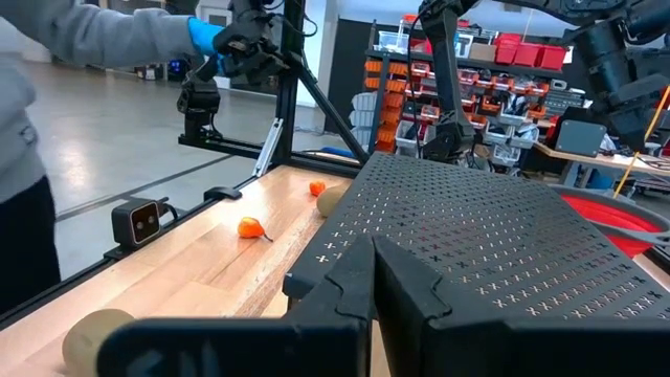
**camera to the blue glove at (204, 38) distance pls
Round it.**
About 58cm from the camera.

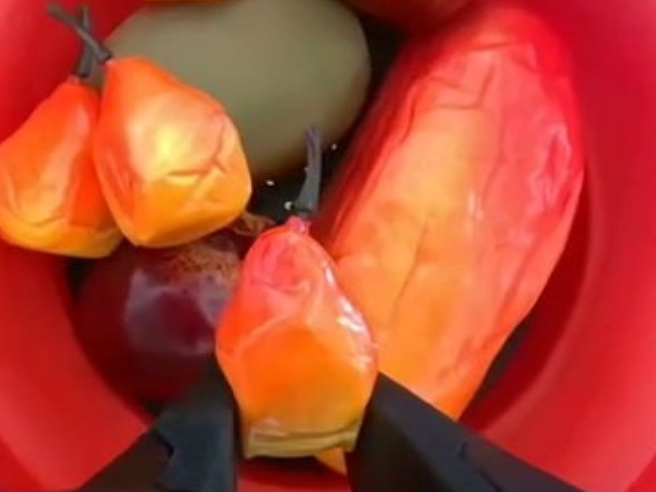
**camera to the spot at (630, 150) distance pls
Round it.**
About 16cm from the camera.

